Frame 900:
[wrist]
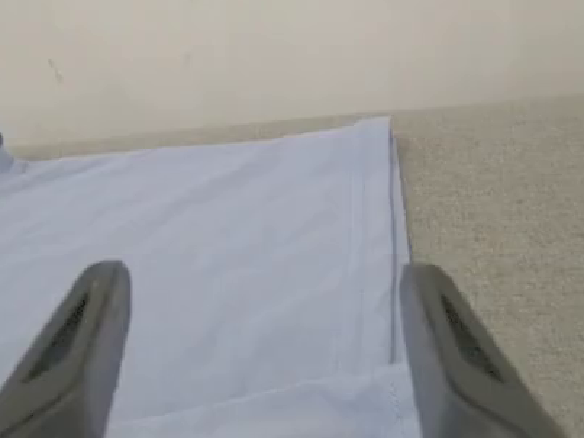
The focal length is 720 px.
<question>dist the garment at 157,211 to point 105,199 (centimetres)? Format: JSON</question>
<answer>{"result_cm": 3.3}</answer>
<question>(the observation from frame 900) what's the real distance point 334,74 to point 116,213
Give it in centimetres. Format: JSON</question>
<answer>{"result_cm": 26.2}</answer>
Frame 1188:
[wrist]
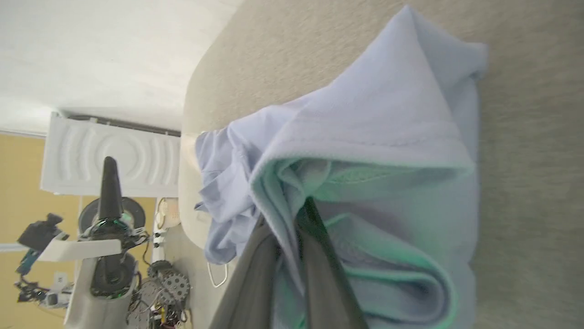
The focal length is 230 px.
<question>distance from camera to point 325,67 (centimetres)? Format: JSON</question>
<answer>{"result_cm": 20.3}</answer>
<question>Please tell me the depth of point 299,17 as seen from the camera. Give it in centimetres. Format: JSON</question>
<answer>{"result_cm": 24.3}</answer>
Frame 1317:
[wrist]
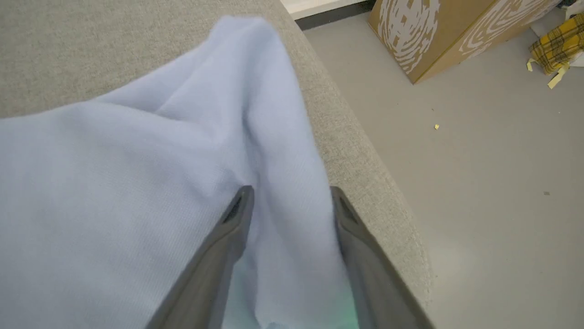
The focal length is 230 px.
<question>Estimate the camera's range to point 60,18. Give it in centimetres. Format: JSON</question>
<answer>{"result_cm": 18.1}</answer>
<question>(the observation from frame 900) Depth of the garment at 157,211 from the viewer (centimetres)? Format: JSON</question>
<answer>{"result_cm": 34.6}</answer>
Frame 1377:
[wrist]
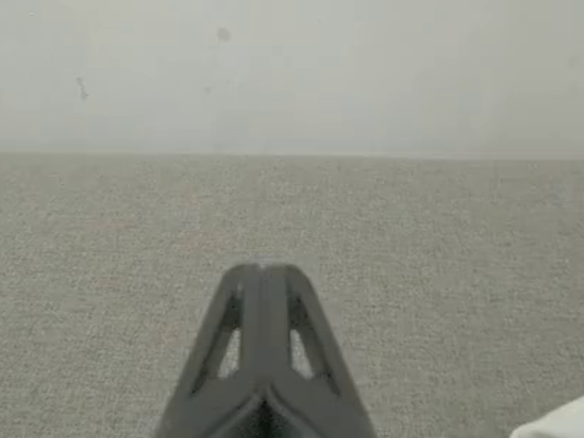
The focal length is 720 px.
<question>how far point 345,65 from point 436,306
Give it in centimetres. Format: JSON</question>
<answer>{"result_cm": 29.8}</answer>
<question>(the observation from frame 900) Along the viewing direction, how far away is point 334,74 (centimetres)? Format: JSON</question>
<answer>{"result_cm": 55.5}</answer>
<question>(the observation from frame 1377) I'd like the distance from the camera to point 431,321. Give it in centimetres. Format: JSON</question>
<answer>{"result_cm": 33.0}</answer>
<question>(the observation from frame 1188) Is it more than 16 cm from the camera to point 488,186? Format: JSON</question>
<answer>{"result": false}</answer>
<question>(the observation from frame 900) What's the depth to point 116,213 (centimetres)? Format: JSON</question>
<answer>{"result_cm": 34.8}</answer>
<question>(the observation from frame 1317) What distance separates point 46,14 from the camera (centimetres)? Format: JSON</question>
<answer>{"result_cm": 18.1}</answer>
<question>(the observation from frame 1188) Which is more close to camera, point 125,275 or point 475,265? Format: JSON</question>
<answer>{"result": "point 475,265"}</answer>
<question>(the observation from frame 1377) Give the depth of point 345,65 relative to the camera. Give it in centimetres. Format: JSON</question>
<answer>{"result_cm": 58.5}</answer>
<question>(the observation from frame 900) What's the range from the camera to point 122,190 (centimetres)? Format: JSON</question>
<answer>{"result_cm": 36.6}</answer>
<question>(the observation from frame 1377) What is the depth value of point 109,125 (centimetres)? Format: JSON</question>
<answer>{"result_cm": 64.1}</answer>
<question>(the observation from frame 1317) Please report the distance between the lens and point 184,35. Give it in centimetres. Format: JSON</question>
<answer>{"result_cm": 18.8}</answer>
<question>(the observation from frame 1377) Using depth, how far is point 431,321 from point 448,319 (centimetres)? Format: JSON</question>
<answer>{"result_cm": 0.9}</answer>
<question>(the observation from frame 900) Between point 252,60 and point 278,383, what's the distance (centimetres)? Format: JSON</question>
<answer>{"result_cm": 35.7}</answer>
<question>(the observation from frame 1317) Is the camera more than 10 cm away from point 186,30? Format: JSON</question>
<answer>{"result": true}</answer>
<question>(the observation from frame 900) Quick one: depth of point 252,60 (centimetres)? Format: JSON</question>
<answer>{"result_cm": 55.2}</answer>
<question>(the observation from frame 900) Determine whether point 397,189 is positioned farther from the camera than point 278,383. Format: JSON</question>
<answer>{"result": true}</answer>
